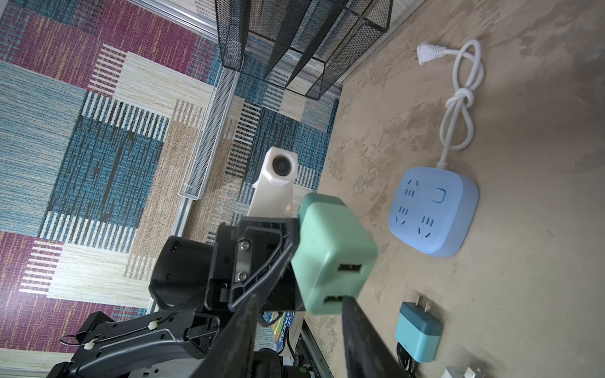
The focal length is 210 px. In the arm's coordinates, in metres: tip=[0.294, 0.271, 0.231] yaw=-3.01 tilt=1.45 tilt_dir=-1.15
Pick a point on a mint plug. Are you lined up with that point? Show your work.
Mint plug: at (330, 255)
Where the gripper would land if lowered straight down: (311, 310)
Error right in the image: about 0.025 m
Error up in the image: about 0.012 m
Image right, in the arm's axes = (cos(yaw), sin(yaw)) = (cos(-3.01), sin(-3.01)) = (-0.991, -0.131)
Image up, in the arm's axes = (-sin(yaw), cos(yaw)) = (0.131, -0.991)
Move = error right * image right + error up * image up = 0.025 * (-0.991, -0.131) + 0.012 * (0.131, -0.991) = (-0.023, -0.015) m
New position = tip + move = (0.294, 0.271) + (-0.023, -0.015) = (0.271, 0.256) m
Length of the move = sqrt((-0.023)^2 + (-0.015)^2) = 0.027 m
Lined up (within 0.02 m)? 0.027 >= 0.02, so no
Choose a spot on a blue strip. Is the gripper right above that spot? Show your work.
Blue strip: at (432, 213)
Where the gripper would land if lowered straight down: (311, 310)
Error right in the image: about -0.029 m (as if seen from straight overhead; perspective puts the point's pixel right of the landing spot)
Error up in the image: about 0.132 m
Image right, in the arm's axes = (cos(yaw), sin(yaw)) = (cos(-3.01), sin(-3.01)) = (-0.991, -0.131)
Image up, in the arm's axes = (-sin(yaw), cos(yaw)) = (0.131, -0.991)
Move = error right * image right + error up * image up = -0.029 * (-0.991, -0.131) + 0.132 * (0.131, -0.991) = (0.046, -0.127) m
New position = tip + move = (0.294, 0.271) + (0.046, -0.127) = (0.340, 0.144) m
Length of the move = sqrt(0.046^2 + (-0.127)^2) = 0.135 m
Lined up (within 0.02 m)? 0.135 >= 0.02, so no
